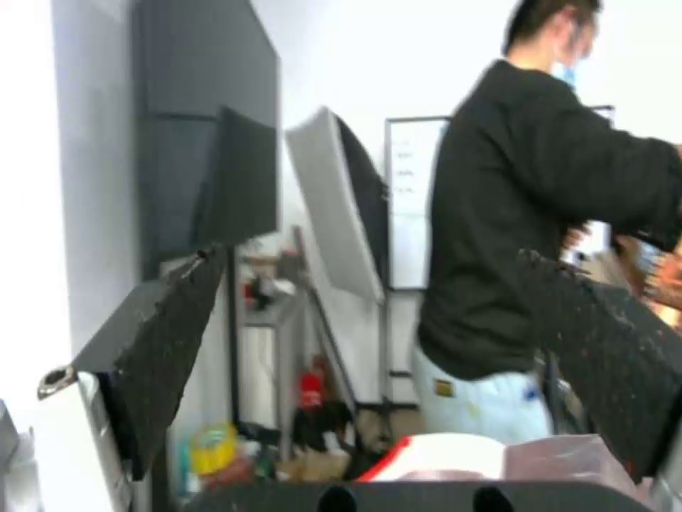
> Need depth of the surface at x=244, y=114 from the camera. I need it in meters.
about 1.051 meters
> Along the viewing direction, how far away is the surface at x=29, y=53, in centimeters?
about 61.3 centimeters
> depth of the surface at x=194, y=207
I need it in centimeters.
about 78.5 centimeters
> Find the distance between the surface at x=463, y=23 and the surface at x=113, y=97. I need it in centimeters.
about 234.1 centimeters
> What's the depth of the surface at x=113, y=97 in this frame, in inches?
about 29.7 inches
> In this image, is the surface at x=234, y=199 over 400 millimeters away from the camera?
yes
